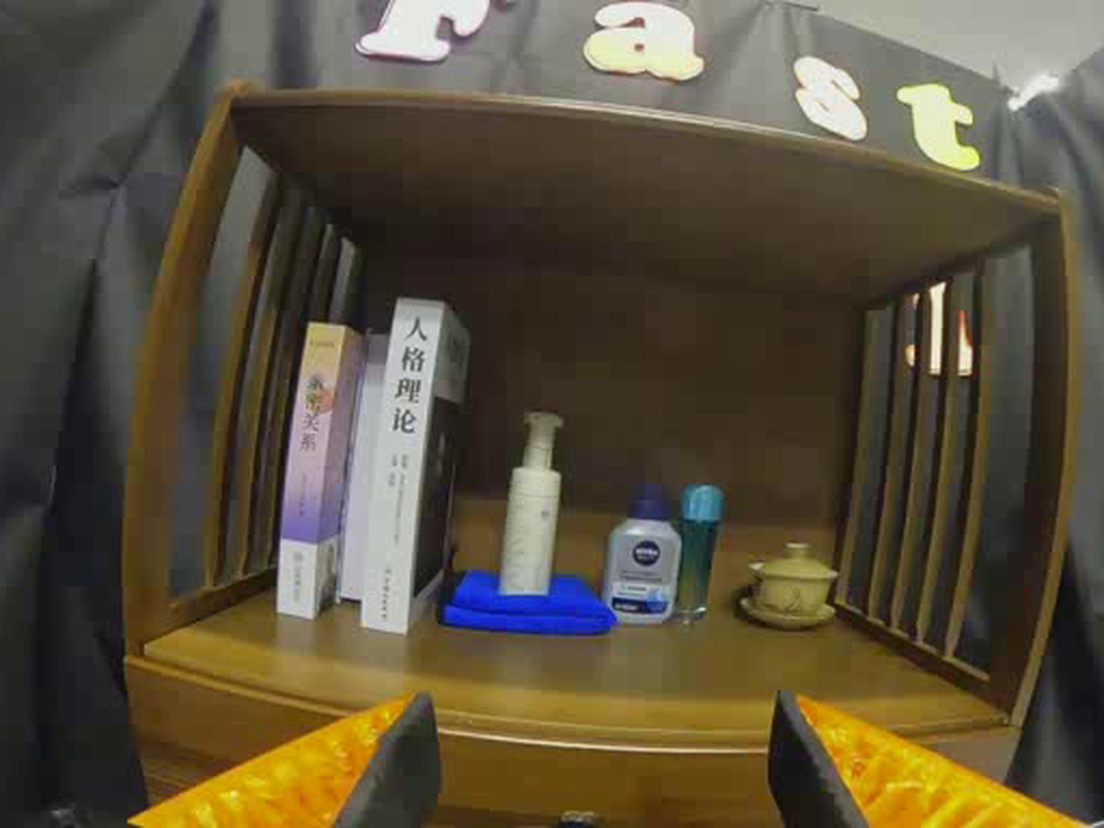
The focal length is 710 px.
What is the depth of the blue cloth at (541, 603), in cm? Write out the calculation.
Real span ≈ 12.7 cm
Edges: (443, 601), (607, 605)
Span in the image = √((607 - 443)² + (605 - 601)²) = 164 px
Distance from the camera = focal length × real span / span in the image = 710 × 12.7 / 164 = 55.0 cm
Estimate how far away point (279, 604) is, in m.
0.452
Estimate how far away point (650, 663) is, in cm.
47.2
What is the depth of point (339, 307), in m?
0.652
